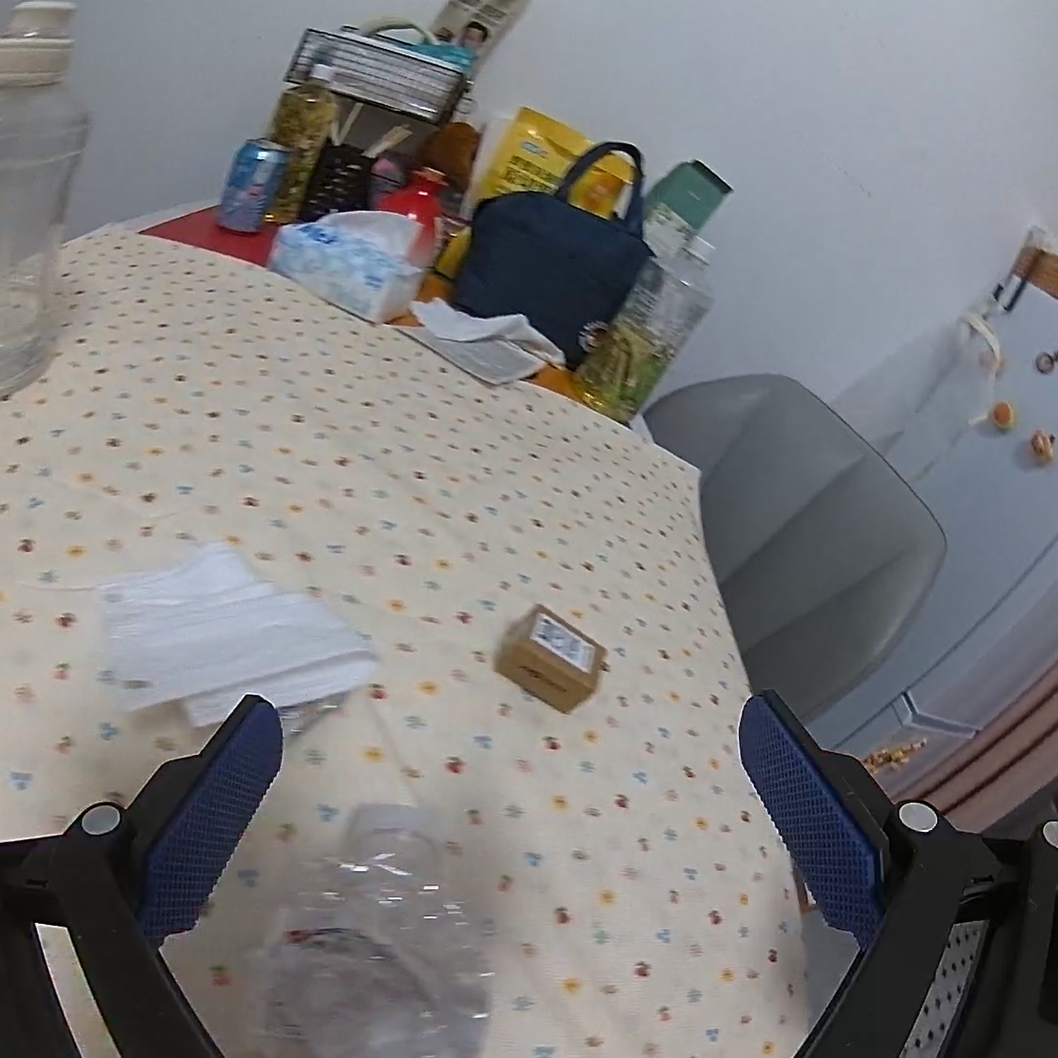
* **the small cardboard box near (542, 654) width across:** 50 mm.
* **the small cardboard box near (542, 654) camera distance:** 269 mm.
